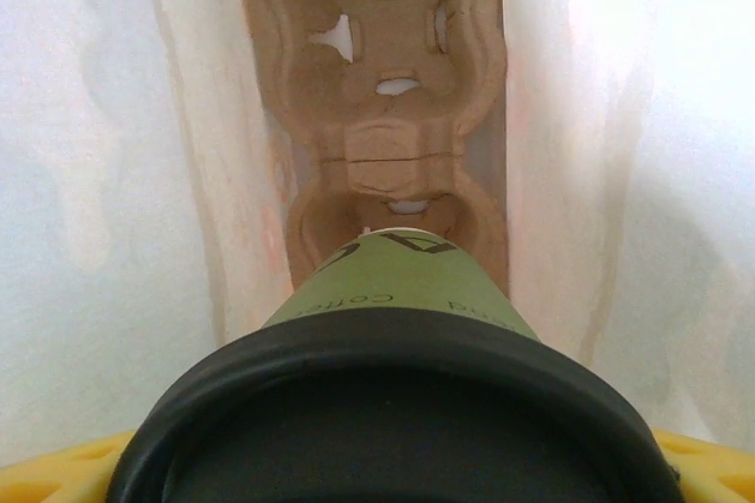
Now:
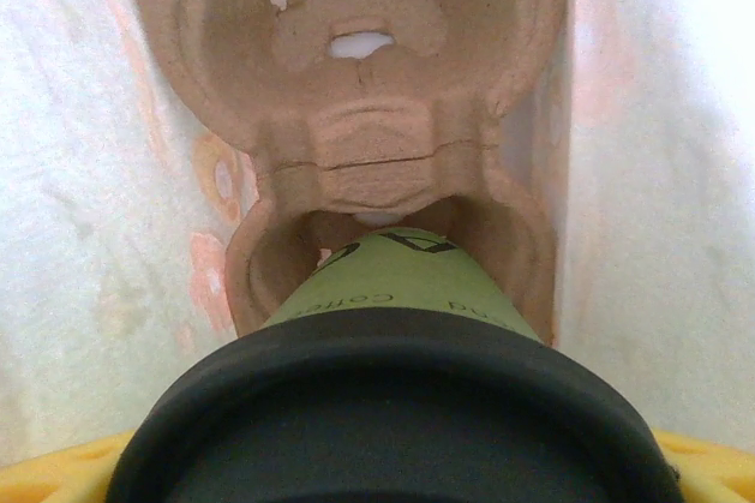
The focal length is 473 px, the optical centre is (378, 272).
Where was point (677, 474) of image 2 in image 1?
on the gripper
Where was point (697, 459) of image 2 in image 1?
on the gripper
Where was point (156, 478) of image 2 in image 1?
on the gripper
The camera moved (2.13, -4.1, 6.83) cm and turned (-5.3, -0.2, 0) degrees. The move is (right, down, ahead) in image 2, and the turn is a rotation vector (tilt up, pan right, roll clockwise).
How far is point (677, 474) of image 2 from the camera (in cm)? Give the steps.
Match in image 1: it moves with the camera, so can't triangulate
Depth by eye ≈ 6.9 cm
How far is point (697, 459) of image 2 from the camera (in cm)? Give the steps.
Match in image 1: it moves with the camera, so can't triangulate
Depth by eye ≈ 7.2 cm
